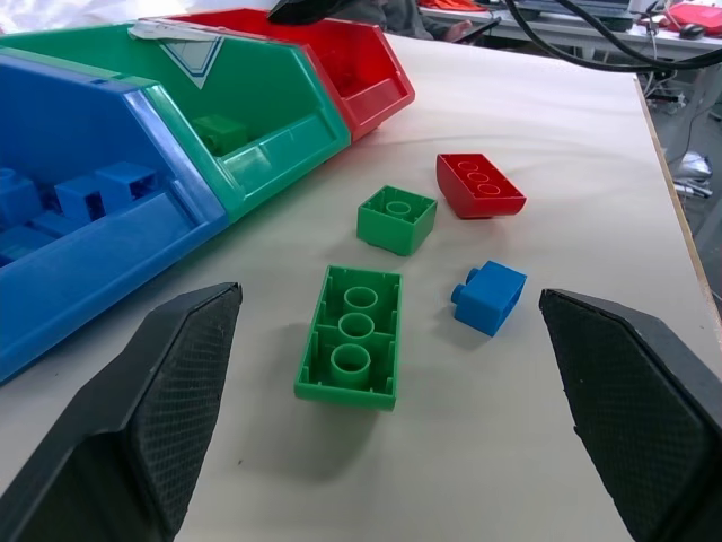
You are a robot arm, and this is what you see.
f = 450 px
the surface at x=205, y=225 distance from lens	0.188 m.
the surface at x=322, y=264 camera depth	0.223 m.
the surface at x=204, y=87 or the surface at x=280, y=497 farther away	The surface at x=204, y=87.
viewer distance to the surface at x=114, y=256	0.160 m.
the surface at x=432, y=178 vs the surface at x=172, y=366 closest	The surface at x=172, y=366.
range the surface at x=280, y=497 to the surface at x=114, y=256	0.102 m.
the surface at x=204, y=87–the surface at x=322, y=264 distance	0.175 m.
